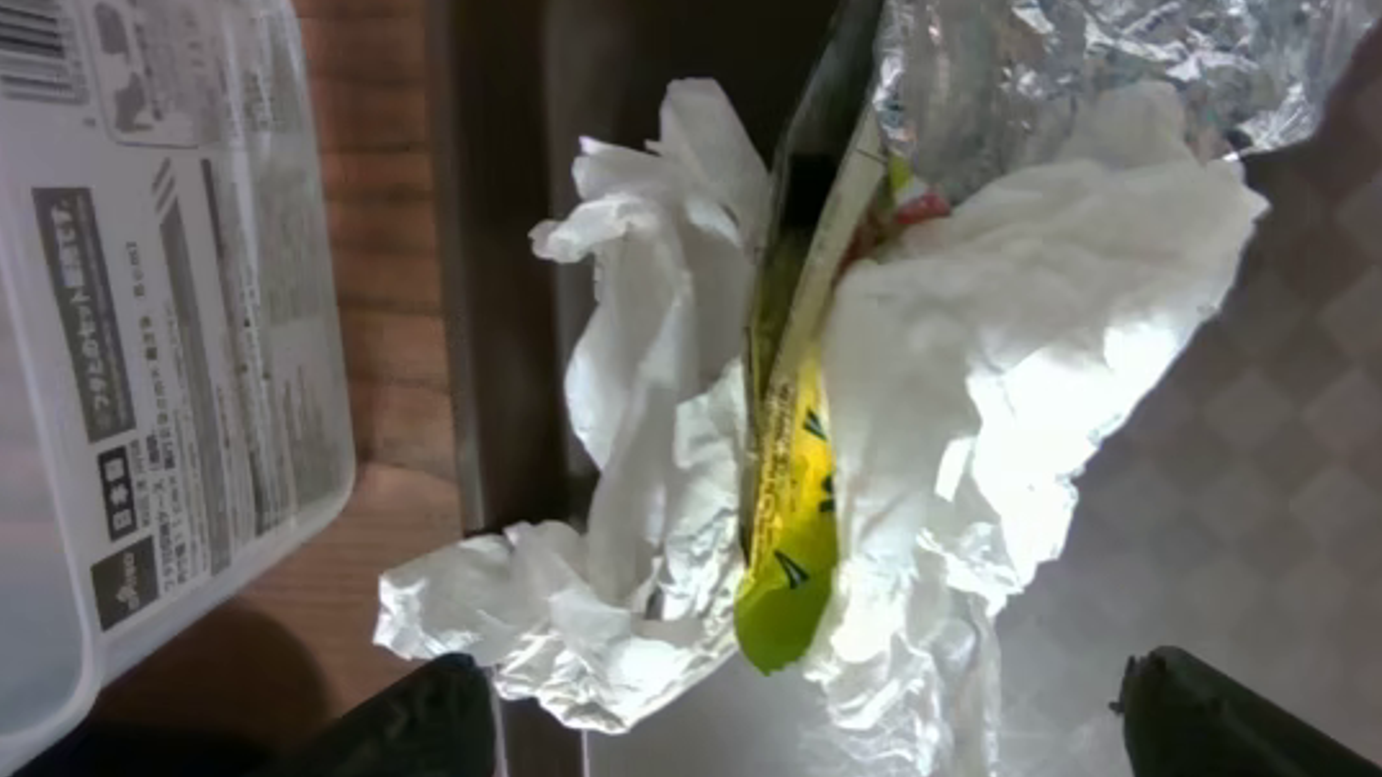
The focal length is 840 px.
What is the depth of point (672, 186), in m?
0.116
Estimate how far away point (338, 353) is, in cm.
15.7
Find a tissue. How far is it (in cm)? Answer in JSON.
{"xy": [1010, 330], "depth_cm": 10.5}
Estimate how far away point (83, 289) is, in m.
0.101
